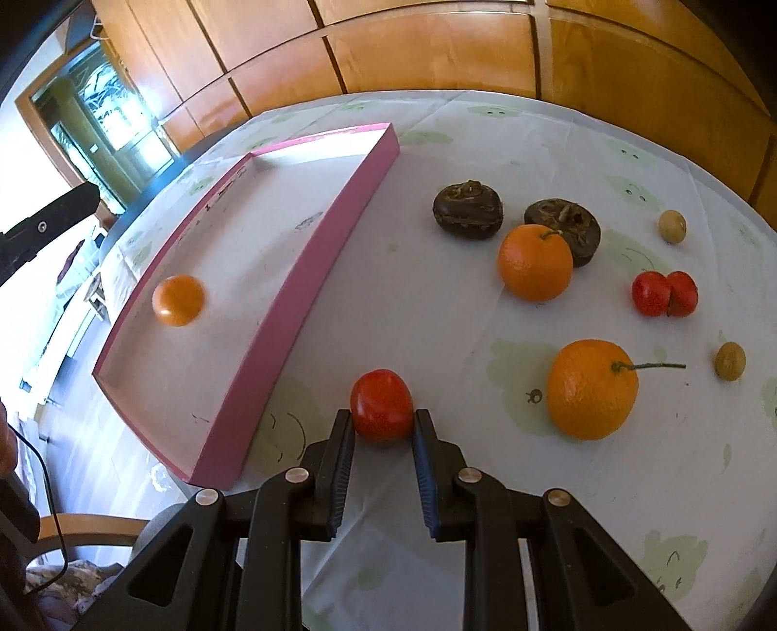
### Which sits further from the lens, the red tomato at (381,402) or the pink-rimmed white tray?
The pink-rimmed white tray

### 0.5 inches of clearance, enough for the red tomato at (381,402)? Reply YES or NO.
NO

### distance camera the small orange fruit at (535,257)
4.8 inches

### How much is the distance from the pink-rimmed white tray at (262,241) to the red tomato at (381,402)?
6.8 inches

